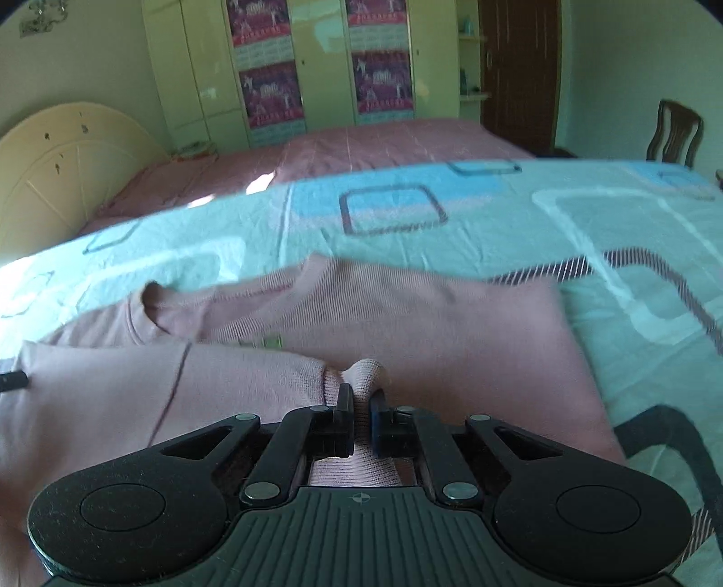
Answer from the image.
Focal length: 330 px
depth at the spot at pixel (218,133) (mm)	2005
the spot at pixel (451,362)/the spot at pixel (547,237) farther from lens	spot at pixel (547,237)
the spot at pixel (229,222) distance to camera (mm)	368
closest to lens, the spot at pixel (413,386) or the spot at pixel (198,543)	spot at pixel (198,543)
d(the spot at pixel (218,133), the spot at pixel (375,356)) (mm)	2441
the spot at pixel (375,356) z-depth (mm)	203
